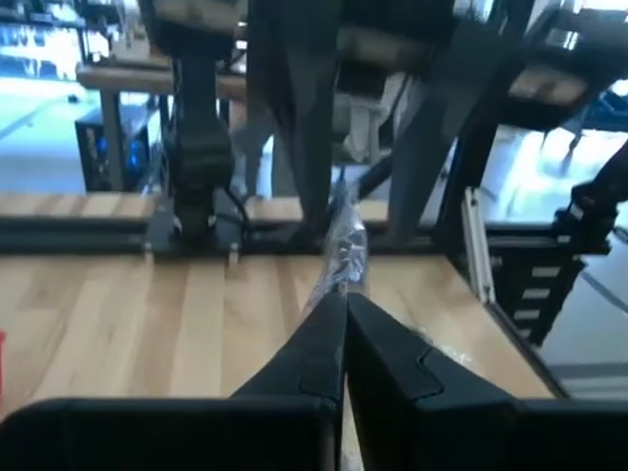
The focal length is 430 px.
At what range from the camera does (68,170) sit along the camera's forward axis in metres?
2.728

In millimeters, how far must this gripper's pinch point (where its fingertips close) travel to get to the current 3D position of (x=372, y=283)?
447

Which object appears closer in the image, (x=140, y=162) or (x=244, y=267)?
(x=244, y=267)

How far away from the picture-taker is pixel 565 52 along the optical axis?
0.507 ft

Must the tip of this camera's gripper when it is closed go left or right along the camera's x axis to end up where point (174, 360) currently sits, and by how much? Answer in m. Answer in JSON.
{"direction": "left", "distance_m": 0.143}

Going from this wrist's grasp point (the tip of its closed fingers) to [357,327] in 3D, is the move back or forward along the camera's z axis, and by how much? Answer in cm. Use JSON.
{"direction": "back", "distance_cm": 2.4}

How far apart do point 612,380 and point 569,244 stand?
1309 millimetres

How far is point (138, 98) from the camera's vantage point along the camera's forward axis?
2593 millimetres

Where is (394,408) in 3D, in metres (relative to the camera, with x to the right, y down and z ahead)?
(0.012, 0.027, 0.066)

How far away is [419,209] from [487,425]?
10.4 centimetres

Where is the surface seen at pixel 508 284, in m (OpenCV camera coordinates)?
(0.300, 0.076, 0.654)

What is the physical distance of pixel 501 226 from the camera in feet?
2.229

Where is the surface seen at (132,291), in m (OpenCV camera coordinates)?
(-0.210, 0.064, 0.487)

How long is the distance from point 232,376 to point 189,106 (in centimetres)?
29.3

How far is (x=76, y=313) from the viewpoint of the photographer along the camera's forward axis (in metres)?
0.447

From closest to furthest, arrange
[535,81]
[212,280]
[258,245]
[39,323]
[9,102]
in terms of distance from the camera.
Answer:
[535,81] < [39,323] < [212,280] < [258,245] < [9,102]

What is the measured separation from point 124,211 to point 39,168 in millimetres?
2594

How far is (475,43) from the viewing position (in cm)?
14.3

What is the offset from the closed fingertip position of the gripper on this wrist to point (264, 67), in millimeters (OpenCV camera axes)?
(-27, -82, 47)

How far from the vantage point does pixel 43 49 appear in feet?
12.121

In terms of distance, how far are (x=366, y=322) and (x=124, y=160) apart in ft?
6.476

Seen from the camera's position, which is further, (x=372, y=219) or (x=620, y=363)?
(x=620, y=363)

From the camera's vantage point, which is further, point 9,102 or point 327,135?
point 9,102

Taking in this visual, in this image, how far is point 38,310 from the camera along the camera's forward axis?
0.444 metres

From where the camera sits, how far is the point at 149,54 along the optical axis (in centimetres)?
190.7

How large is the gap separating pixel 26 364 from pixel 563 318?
206.8 centimetres

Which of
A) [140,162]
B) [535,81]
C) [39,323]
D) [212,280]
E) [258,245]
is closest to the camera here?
[535,81]
